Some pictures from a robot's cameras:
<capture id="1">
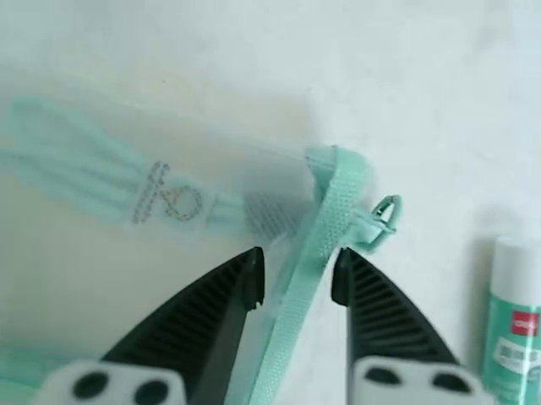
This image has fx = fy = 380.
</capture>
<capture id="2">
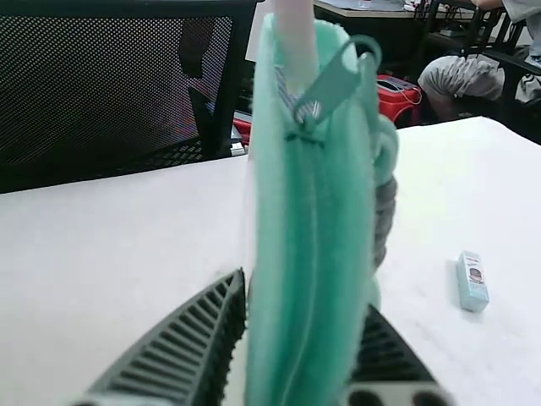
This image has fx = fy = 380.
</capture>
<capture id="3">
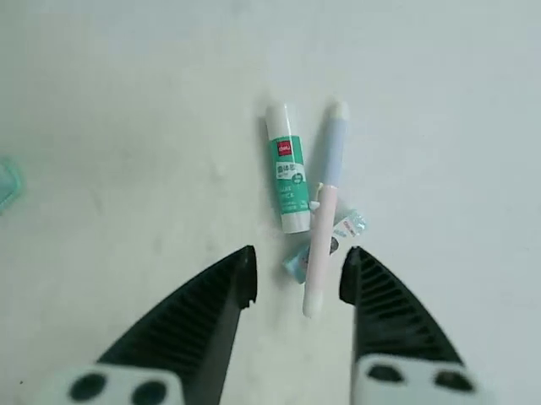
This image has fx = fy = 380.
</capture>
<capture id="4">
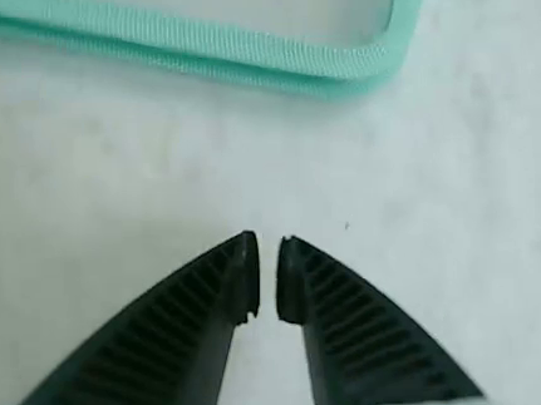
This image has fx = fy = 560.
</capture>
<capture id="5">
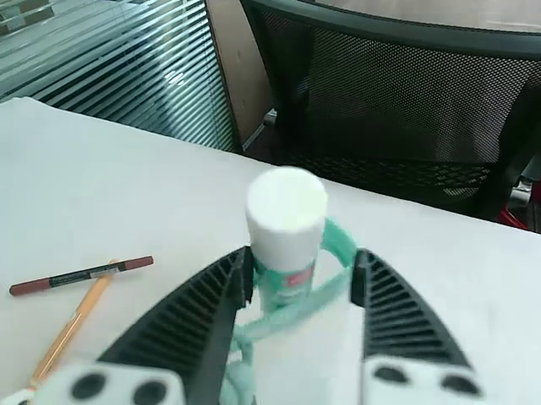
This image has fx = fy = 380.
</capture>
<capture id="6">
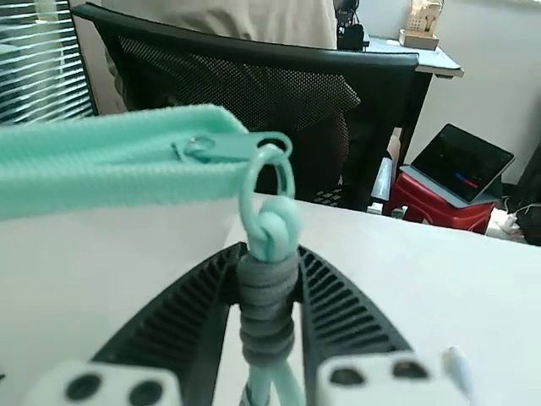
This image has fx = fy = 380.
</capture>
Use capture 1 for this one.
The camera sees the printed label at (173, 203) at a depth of 6 in.
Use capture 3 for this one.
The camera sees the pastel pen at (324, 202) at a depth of 10 in.
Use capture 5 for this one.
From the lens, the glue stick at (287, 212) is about 5 in away.
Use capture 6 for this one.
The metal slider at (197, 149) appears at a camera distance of 4 in.
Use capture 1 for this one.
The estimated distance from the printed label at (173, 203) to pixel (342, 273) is 3 in.
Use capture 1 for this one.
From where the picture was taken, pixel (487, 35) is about 6 in away.
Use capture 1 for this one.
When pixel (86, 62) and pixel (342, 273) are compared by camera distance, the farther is pixel (86, 62).
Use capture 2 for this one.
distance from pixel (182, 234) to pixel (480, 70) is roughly 52 in
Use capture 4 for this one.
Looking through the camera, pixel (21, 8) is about 7 in away.
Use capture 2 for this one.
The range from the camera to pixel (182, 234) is 13 in.
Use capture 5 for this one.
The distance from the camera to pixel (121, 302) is 14 in.
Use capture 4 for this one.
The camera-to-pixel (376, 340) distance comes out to 4 in.
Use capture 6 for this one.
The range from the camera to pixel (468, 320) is 14 in.
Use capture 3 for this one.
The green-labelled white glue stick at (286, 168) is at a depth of 10 in.
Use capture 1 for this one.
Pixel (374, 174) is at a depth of 6 in.
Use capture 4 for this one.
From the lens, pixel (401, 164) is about 7 in away.
